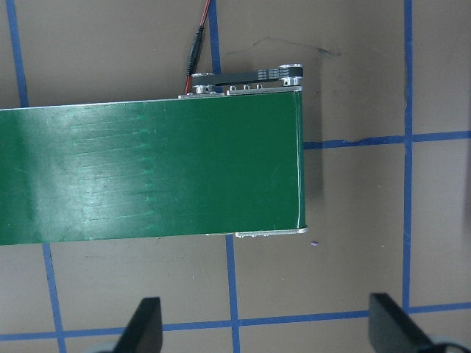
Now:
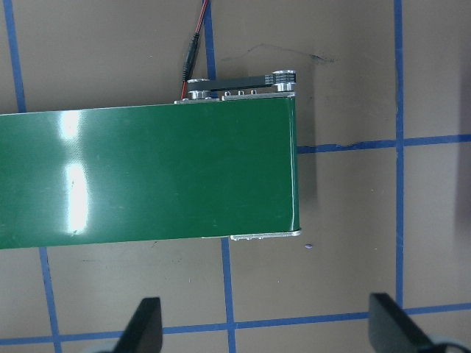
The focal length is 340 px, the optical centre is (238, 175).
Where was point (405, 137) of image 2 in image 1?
[413, 132]
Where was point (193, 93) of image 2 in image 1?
[197, 87]
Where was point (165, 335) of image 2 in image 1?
[167, 334]
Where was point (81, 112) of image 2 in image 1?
[84, 107]
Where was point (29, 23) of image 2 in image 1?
[31, 16]
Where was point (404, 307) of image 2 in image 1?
[410, 305]
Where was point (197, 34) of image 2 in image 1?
[202, 27]
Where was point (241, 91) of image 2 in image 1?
[246, 85]
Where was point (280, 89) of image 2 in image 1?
[286, 83]
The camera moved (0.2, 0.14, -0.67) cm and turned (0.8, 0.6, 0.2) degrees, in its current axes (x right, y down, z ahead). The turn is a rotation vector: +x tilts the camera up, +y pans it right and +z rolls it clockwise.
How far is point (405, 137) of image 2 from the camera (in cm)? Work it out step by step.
In image 1: (413, 132)
Lens distortion: small
With the camera's turn undone = (413, 132) rotated by (-0.8, -0.6, -0.2) degrees = (408, 136)
Shift in x = 408 − 405 = 3 px, too small to triangulate
Depth ≈ 44.5 cm
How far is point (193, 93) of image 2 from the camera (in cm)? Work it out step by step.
In image 1: (197, 87)
Lens distortion: small
With the camera's turn undone = (197, 87) rotated by (-0.8, -0.6, -0.2) degrees = (193, 92)
Shift in y = 92 − 93 = -1 px, too small to triangulate
Depth ≈ 39.0 cm
